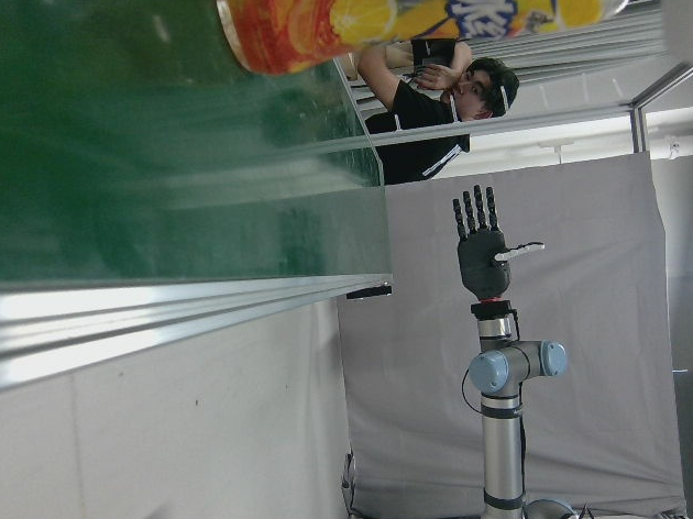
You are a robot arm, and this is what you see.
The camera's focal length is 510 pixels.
> Checking: how far is the spot at column 20, row 366 from my camera right now? I need it in cm. Leave out the unit.
10.1
> how far is the spot at column 95, row 438 from the spot at column 487, row 289 in real life
I need it in cm. Leave out the unit.
90.8
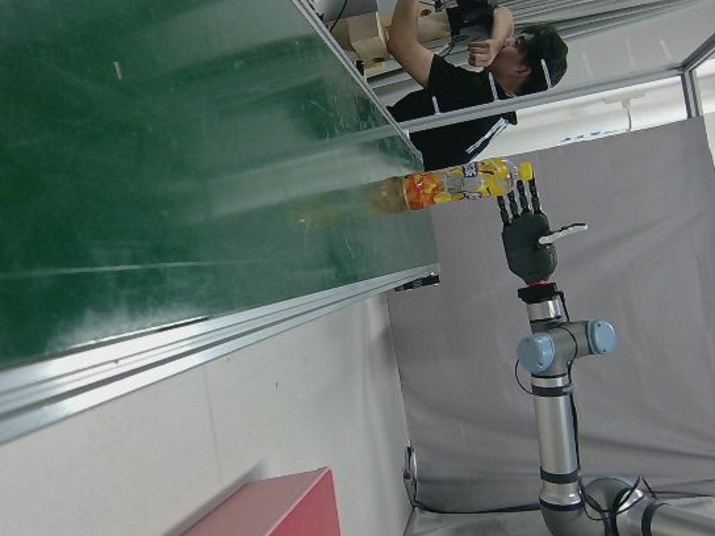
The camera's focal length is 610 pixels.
> Checking: how far is the spot at column 677, row 405 from my camera right now? I need it in cm. Leave out the unit.
165.2
> how far is the spot at column 714, row 266 from the spot at column 677, row 405 in real life
I need it in cm. Leave out the unit.
38.6
